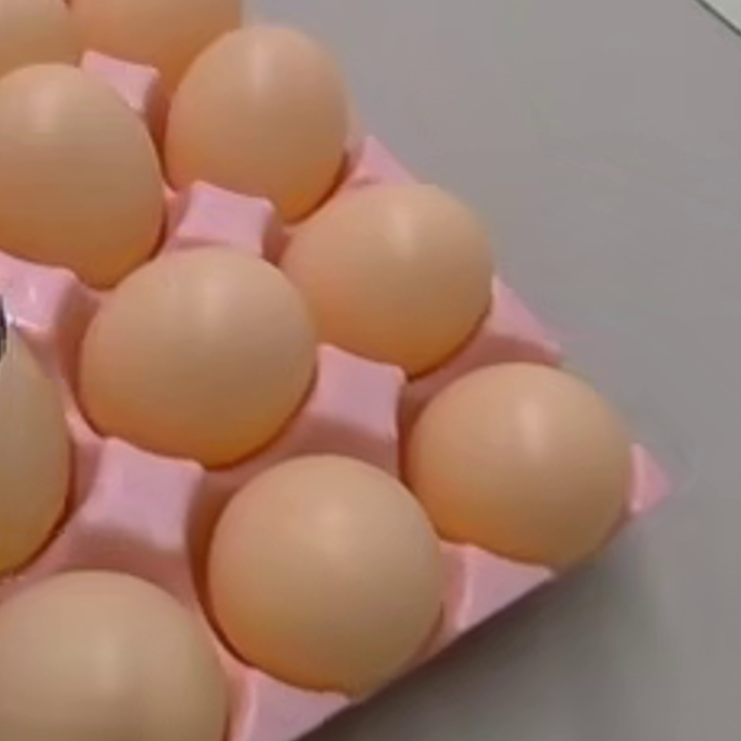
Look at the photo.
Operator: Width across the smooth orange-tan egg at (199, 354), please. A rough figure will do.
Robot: 0.04 m
